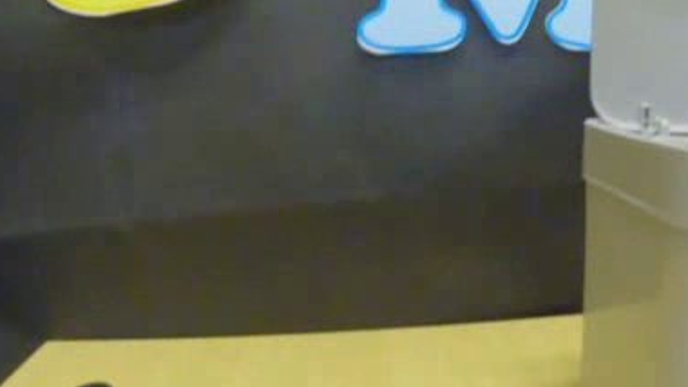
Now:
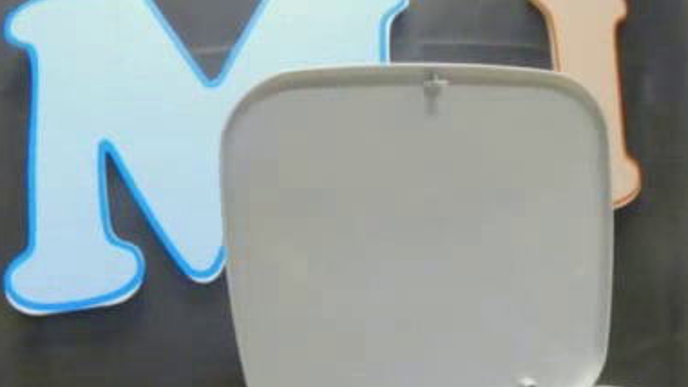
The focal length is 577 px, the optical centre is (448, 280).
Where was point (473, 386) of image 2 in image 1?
out of view
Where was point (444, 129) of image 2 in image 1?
out of view
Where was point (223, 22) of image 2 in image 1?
out of view
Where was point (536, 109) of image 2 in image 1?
out of view
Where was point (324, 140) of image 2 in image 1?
out of view
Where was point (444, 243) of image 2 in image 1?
out of view
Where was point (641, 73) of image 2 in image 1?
out of view
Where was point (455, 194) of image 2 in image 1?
out of view
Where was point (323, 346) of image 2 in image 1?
[635, 65]
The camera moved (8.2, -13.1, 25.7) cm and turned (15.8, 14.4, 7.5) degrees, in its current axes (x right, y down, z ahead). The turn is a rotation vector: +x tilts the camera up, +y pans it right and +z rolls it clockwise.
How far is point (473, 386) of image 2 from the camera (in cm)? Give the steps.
Same point in image 1: out of view, so can't triangulate
Depth: about 32.3 cm
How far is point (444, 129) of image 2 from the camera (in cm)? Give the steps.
Same point in image 1: out of view, so can't triangulate
Depth: about 30.2 cm
